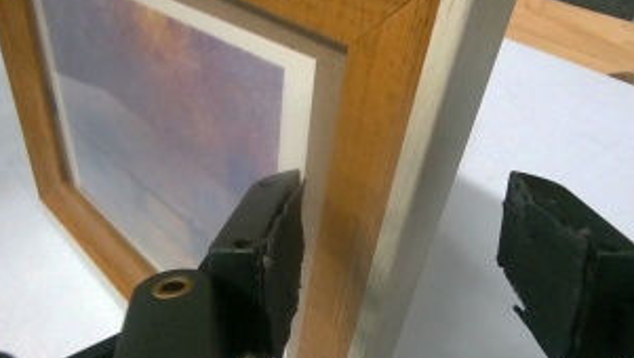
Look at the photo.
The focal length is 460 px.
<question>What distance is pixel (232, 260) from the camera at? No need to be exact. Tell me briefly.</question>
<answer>3 in.</answer>
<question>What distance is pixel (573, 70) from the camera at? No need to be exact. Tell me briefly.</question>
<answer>12 in.</answer>
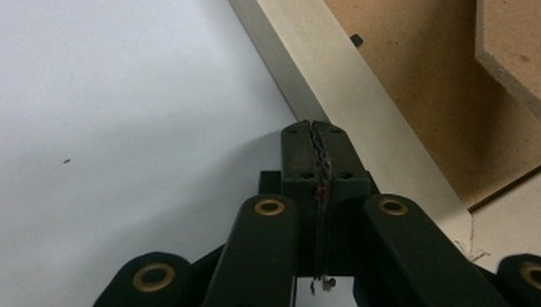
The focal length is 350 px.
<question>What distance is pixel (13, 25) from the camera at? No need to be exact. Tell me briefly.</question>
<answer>5 in.</answer>
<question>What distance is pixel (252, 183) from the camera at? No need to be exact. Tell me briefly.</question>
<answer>4 in.</answer>
